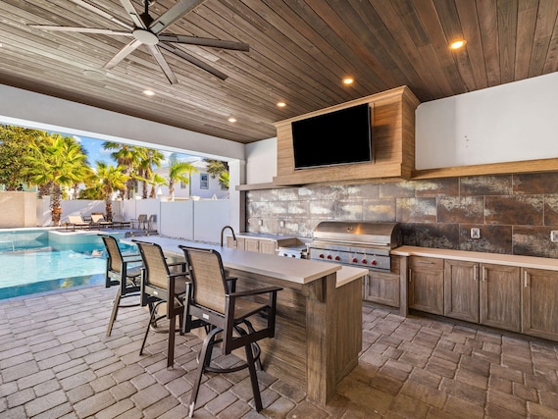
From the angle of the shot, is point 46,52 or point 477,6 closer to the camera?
point 477,6

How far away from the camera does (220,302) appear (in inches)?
70.1

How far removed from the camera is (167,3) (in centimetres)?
206

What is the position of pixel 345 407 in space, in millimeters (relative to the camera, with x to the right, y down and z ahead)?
(471, 1389, 1898)

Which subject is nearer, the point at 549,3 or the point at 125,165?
the point at 549,3

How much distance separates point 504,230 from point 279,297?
118 inches

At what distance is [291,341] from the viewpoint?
84.6 inches

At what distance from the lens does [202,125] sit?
5.03 m

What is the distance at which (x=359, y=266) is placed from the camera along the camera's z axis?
3.90m

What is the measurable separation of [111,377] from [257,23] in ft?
10.4

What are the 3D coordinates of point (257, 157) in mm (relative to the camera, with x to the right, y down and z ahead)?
(-479, -1185, 6232)

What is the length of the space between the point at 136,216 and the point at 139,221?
179 centimetres

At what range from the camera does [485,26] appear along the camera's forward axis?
223 cm

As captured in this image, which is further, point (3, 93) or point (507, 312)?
point (3, 93)

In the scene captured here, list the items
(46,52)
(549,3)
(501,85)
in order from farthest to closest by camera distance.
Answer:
(501,85), (46,52), (549,3)

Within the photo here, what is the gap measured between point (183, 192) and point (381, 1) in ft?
63.4

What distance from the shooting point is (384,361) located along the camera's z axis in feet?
8.12

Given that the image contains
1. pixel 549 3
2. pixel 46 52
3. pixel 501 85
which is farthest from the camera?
pixel 501 85

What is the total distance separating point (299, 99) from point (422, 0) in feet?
6.61

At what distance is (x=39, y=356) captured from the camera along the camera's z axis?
104 inches

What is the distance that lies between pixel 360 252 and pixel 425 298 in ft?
3.18

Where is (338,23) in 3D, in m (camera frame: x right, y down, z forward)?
(0.50, -1.53, 2.22)

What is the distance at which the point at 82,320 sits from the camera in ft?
11.3
